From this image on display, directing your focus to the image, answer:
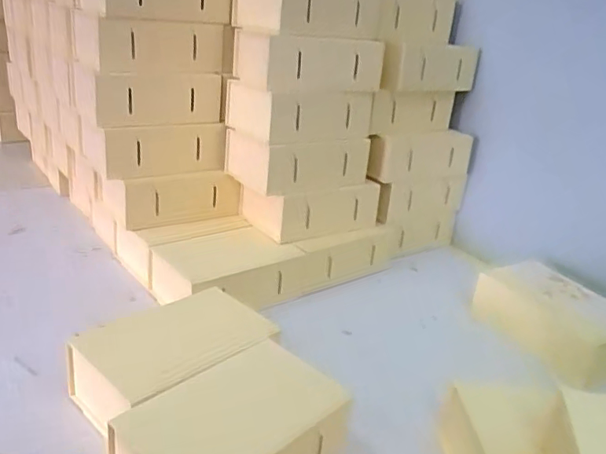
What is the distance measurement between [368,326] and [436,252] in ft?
0.81

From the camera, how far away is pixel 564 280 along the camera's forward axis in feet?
2.23

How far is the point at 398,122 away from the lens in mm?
767

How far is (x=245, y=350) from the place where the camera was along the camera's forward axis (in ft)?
1.57

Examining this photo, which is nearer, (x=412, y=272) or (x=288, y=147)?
(x=288, y=147)

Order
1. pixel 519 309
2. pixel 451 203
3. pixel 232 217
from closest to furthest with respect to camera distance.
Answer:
1. pixel 519 309
2. pixel 232 217
3. pixel 451 203

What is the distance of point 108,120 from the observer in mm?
639

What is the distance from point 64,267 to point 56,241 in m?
0.08

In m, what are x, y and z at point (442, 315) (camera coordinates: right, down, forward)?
(0.171, 0.108, 0.680)

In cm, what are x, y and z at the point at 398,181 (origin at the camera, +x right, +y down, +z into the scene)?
(13.6, -6.4, 79.0)

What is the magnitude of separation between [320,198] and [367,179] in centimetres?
9.0

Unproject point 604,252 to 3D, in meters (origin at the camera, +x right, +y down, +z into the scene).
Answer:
(0.399, 0.034, 0.743)

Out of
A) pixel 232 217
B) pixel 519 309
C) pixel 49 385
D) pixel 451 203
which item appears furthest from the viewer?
pixel 451 203

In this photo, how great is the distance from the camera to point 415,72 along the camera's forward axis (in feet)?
2.47

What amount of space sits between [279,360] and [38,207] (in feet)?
1.85

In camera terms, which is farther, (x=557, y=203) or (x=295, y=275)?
(x=557, y=203)

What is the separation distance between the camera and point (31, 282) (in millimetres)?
654

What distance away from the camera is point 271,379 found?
1.489ft

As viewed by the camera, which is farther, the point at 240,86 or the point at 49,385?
the point at 240,86

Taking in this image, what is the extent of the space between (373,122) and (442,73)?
136 millimetres

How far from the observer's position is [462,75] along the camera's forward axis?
0.81m

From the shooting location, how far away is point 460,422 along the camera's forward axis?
1.529ft

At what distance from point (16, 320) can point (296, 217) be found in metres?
0.34
